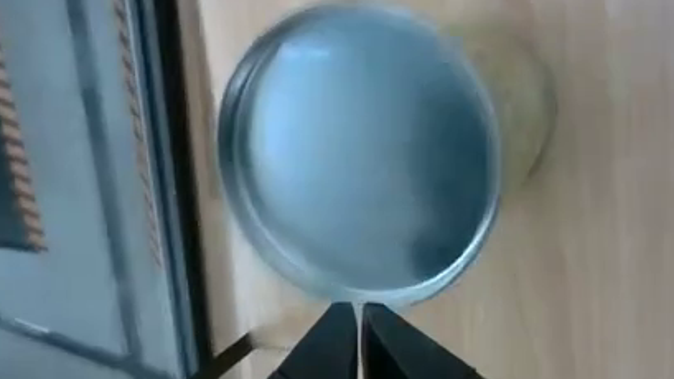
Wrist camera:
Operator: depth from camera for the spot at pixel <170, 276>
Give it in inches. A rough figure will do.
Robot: 13
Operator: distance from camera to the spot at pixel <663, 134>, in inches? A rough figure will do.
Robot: 7
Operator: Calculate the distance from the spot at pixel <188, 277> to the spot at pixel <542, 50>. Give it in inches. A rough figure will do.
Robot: 9
